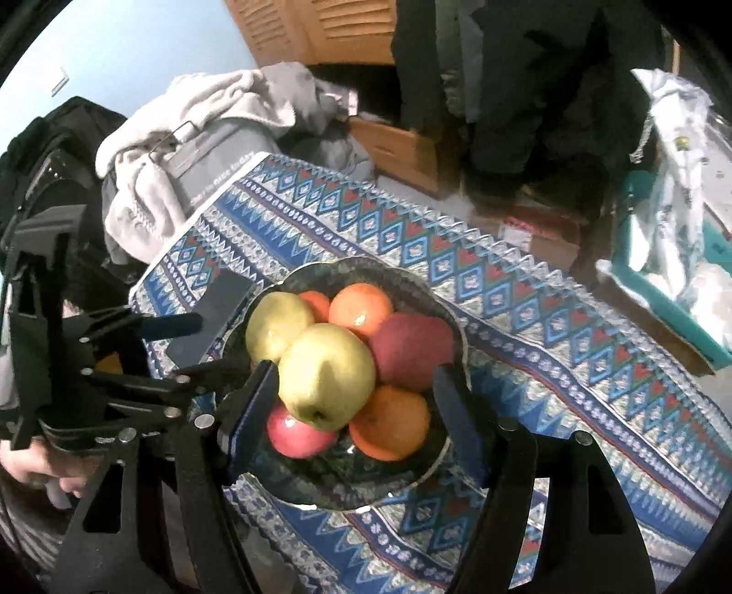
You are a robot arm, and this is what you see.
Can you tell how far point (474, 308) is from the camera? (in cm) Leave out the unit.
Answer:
27.0
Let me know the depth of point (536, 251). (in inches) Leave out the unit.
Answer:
20.1
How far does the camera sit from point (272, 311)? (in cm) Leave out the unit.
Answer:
23.1
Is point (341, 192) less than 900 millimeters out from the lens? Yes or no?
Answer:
Yes.
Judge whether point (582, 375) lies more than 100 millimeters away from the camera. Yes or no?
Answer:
Yes.
